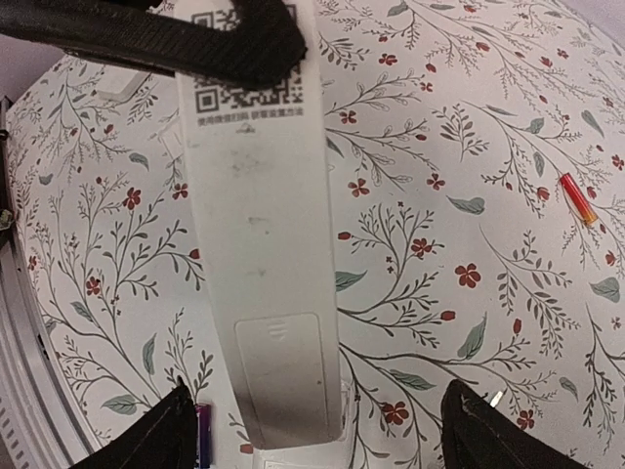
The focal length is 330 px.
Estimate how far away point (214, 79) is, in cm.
6.6
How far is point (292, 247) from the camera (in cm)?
8.4
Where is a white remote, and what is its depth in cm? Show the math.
Pixel: (255, 146)
Edges: (197, 232), (330, 220)
Span in the image = √((330 − 197)² + (232 − 220)²) = 134 px
Real span ≈ 3.3 cm
Depth = focal length × real span ÷ span in the image = 330 × 3.3 ÷ 134 = 8.1 cm
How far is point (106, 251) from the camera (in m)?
0.228
